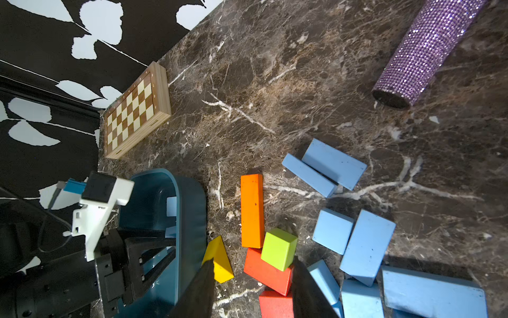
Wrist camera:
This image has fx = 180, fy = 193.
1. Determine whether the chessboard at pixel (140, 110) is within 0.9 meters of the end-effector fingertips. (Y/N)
Y
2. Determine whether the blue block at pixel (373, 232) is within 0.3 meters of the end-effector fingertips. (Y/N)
Y
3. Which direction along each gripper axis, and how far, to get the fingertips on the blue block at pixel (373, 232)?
right 0.114 meters, down 0.042 meters, forward 0.062 meters
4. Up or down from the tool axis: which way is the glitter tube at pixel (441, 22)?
up
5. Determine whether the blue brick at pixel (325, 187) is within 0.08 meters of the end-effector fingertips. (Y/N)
N
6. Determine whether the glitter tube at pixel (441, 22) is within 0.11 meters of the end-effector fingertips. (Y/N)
N
